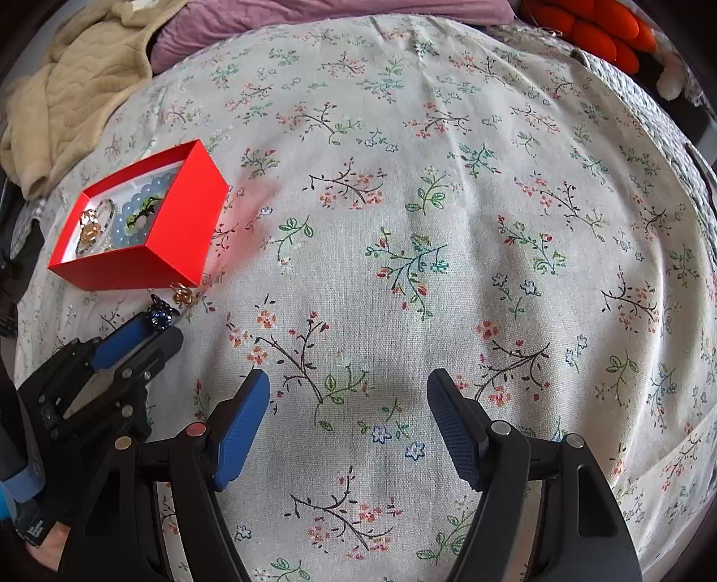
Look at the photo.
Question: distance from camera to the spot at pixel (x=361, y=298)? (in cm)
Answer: 14.2 cm

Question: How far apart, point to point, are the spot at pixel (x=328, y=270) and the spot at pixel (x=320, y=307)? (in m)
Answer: 0.021 m

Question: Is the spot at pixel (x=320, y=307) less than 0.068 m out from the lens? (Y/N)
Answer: N

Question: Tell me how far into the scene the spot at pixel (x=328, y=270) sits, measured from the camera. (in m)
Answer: 0.148 m

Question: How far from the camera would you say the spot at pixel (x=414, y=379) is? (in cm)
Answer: 12.6 cm

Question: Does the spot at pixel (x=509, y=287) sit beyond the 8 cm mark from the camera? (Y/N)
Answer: Y

